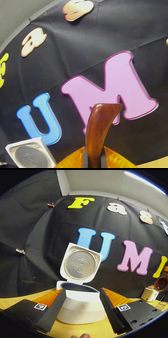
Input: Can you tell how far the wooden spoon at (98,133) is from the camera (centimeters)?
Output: Approx. 10 cm
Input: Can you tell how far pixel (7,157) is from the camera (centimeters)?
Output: Approx. 62 cm
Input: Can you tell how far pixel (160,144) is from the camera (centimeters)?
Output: Approx. 40 cm
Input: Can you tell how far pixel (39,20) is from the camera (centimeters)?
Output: Approx. 78 cm
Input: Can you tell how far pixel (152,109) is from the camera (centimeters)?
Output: Approx. 42 cm
